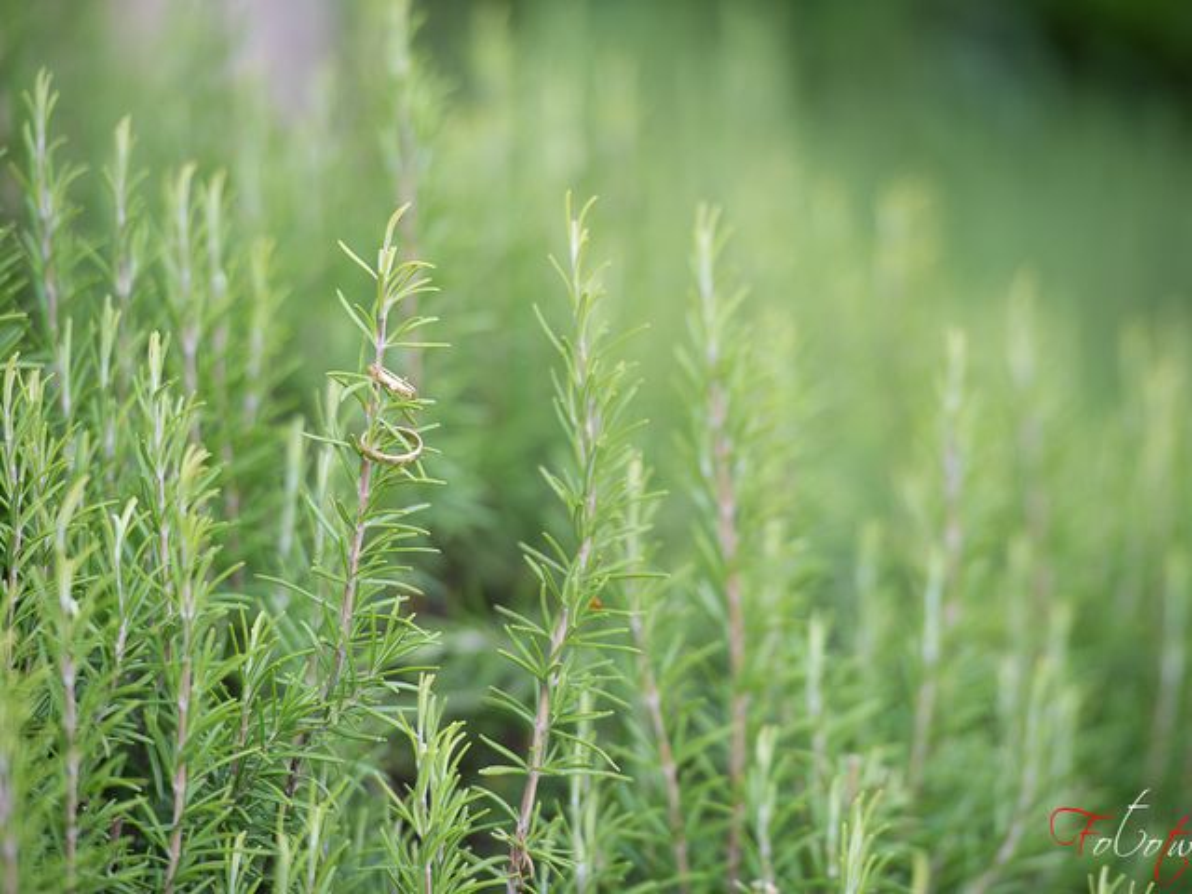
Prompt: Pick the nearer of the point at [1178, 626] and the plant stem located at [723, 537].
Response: The plant stem located at [723, 537].

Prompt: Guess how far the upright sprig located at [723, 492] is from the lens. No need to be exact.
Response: 22 inches.

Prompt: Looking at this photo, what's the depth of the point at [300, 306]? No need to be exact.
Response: 26 inches.

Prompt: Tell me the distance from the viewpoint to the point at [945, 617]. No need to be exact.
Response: 24 inches.

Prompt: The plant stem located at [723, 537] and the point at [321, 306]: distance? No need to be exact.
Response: 9 inches.

